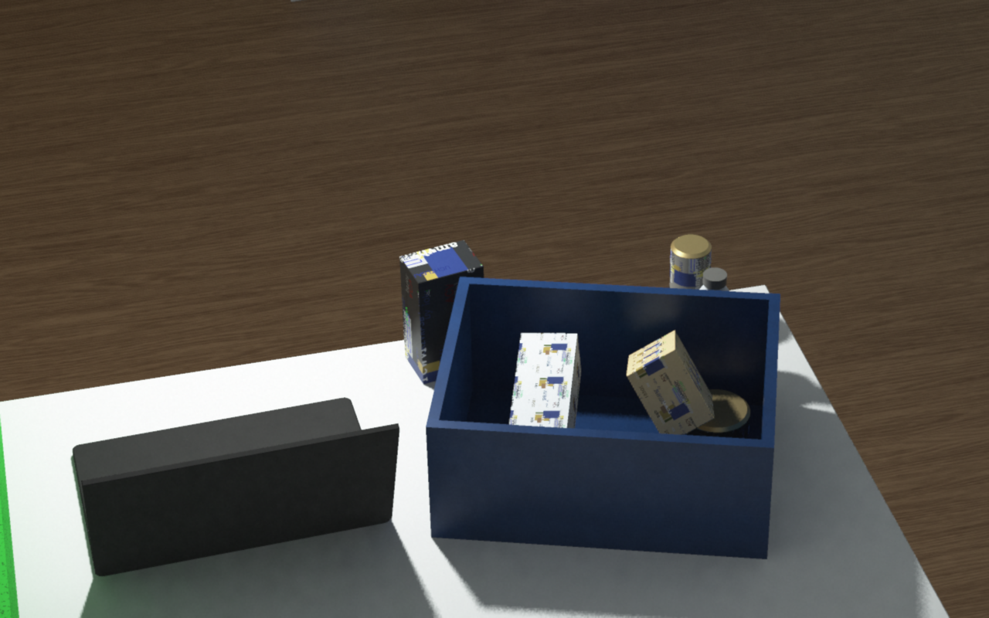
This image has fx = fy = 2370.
How far is the laptop seen at <234, 484> to the box seen at <432, 301>?
=> Approximately 0.44 m.
Length of the straight line joining point <698, 168> and point <395, 116>?
=> I get 0.69 m.
distance camera point <508, 272>
=> Around 4.71 m.
Give the 3D distance separating point <706, 390> and point <623, 483>.
=> It comes to 0.22 m.
How far away does point <706, 390> sit from the point where this was shot?
=> Somewhere near 2.91 m.
nearer the camera? point <395, 116> or the laptop seen at <234, 484>
=> The laptop seen at <234, 484>, it seems.
What is the depth value of the box seen at <432, 301>?
=> It's 3.00 m away.
Find the distance between point <750, 365> and point <759, 435>.
=> About 0.09 m apart.
